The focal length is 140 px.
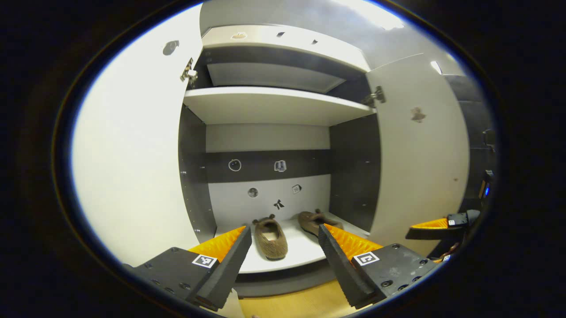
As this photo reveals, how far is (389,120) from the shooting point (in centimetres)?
28.7

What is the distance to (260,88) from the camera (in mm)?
256

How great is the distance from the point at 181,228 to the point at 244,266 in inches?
8.65

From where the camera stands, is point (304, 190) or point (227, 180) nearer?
point (227, 180)

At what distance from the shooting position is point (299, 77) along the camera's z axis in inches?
17.13

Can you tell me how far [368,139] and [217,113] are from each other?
0.462 m

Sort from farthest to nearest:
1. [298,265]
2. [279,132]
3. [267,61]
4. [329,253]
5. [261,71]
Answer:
[279,132], [261,71], [267,61], [298,265], [329,253]

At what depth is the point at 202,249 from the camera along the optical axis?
3.16 inches

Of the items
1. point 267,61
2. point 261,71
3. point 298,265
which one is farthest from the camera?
point 261,71

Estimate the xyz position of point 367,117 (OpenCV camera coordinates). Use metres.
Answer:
(0.270, -0.163, 0.374)

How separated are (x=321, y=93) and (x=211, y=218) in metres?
0.747

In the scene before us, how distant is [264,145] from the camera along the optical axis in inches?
19.96

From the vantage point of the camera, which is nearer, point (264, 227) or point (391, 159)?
point (391, 159)

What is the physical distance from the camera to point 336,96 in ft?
1.649

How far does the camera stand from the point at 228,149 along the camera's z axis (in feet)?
1.548

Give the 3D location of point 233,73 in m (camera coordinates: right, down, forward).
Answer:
(-0.168, -0.344, 0.370)

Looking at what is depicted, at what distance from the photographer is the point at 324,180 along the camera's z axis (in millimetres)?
579

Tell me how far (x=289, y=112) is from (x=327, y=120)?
0.558 ft

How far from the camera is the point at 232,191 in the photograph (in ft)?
1.562

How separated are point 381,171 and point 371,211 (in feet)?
0.495

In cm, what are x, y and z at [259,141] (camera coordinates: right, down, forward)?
(-8.5, -8.4, 50.2)

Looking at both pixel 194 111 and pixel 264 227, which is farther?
pixel 264 227

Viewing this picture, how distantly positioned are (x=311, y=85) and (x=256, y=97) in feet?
1.144
